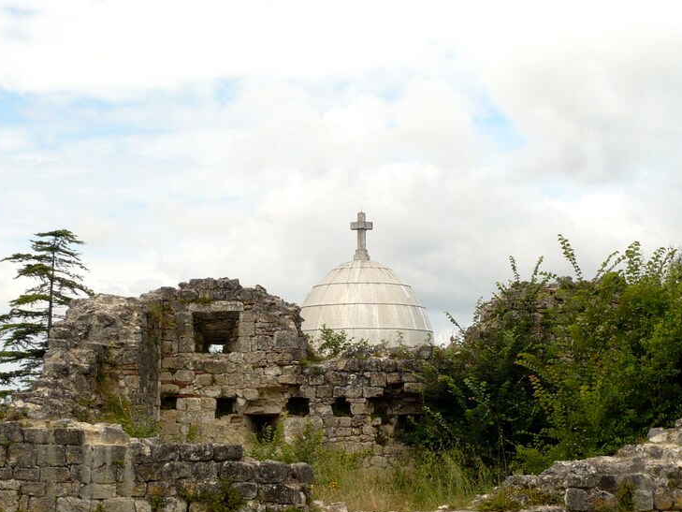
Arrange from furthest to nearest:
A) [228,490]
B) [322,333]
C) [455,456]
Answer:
[322,333]
[455,456]
[228,490]

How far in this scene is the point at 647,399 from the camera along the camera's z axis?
43.2 ft

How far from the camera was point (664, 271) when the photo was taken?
575 inches

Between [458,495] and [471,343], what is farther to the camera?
[471,343]

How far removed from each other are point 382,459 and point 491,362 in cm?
267

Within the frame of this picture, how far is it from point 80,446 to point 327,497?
11.1 feet

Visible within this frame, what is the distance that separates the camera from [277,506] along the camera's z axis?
10409 millimetres

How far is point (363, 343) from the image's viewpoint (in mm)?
17208

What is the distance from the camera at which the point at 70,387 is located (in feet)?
41.8

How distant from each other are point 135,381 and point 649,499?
826 cm

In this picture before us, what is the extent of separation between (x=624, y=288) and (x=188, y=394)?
801 centimetres

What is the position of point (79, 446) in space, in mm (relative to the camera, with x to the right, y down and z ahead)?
(-3000, 2189, 10462)

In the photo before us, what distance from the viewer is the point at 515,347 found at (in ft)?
50.3

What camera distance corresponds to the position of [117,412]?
46.6 ft

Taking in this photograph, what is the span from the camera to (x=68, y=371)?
13067 millimetres

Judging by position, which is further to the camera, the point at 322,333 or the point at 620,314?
the point at 322,333

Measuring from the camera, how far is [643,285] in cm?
1386

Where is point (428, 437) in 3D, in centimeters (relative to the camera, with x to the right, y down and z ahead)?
(154, 318, 1574)

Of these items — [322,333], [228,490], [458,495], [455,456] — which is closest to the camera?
[228,490]

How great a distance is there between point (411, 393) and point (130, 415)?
512 centimetres

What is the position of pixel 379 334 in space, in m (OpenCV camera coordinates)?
(1.13, 2.33, 26.72)

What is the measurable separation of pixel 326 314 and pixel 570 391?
14.6 meters

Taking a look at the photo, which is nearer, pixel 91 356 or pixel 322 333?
pixel 91 356
